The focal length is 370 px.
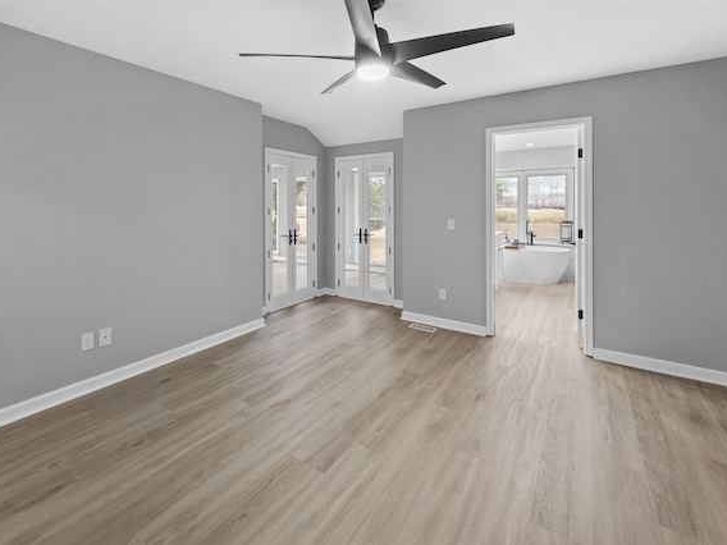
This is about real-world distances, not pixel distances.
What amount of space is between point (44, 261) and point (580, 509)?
11.9ft

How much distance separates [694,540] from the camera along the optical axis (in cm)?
162

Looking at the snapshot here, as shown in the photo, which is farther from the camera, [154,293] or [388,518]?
[154,293]

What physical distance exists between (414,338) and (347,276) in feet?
7.01

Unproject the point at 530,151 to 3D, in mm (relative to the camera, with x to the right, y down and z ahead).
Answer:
(3335, -2425, 7607)

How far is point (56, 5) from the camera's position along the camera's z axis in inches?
87.5

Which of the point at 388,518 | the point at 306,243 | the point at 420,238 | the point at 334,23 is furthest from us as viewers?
the point at 306,243

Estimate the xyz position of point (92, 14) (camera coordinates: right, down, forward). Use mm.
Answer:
(-1731, -1647, 2334)

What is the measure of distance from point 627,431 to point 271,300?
4.14 m

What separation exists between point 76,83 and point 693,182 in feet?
16.3

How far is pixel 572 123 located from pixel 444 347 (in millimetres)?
2500

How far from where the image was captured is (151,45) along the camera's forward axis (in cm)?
277

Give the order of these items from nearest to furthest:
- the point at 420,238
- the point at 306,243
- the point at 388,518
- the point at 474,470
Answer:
1. the point at 388,518
2. the point at 474,470
3. the point at 420,238
4. the point at 306,243

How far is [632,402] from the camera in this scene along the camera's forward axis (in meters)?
2.82

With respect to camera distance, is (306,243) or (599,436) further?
(306,243)

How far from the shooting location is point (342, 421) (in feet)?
8.24

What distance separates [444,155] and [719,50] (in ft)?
7.59

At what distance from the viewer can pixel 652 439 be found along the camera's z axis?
2.36 meters

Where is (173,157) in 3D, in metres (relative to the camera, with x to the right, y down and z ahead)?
(-1.78, -1.07, 3.44)

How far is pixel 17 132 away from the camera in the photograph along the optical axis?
8.04 ft

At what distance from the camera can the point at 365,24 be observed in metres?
1.87

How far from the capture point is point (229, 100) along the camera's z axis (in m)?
3.95

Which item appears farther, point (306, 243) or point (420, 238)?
point (306, 243)
